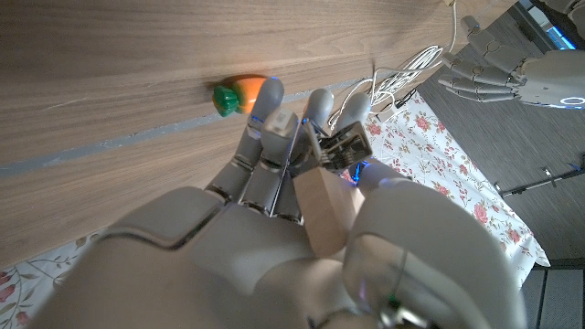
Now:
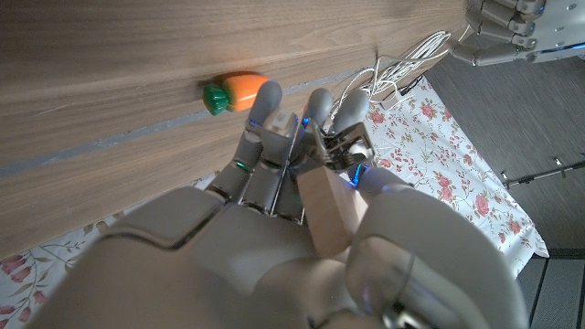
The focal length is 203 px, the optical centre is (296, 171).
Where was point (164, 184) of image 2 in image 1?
[164, 193]
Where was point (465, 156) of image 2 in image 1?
[461, 167]
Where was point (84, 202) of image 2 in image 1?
[81, 211]
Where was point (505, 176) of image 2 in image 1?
[498, 187]
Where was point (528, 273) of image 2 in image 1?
[531, 283]
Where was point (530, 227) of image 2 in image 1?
[529, 235]
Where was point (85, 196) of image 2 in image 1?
[82, 204]
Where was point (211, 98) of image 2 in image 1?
[222, 98]
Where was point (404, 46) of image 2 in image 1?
[401, 58]
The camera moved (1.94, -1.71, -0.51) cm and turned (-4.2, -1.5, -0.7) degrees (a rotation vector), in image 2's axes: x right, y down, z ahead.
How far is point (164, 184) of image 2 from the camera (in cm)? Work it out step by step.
Match in image 1: (164, 193)
Lens distortion: small
Corrected for the turn = (164, 193) rotated by (4.2, 1.5, 0.7) degrees = (172, 176)
Disparity in x = 172 - 164 = 8 px, too small to triangulate
Depth by eye ≈ 42.5 cm
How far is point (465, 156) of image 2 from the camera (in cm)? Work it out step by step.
Match in image 1: (461, 167)
Lens distortion: small
Corrected for the turn = (461, 167) rotated by (4.2, 1.5, 0.7) degrees = (471, 154)
Disparity in x = 471 - 465 = 6 px, too small to triangulate
Depth by eye ≈ 95.2 cm
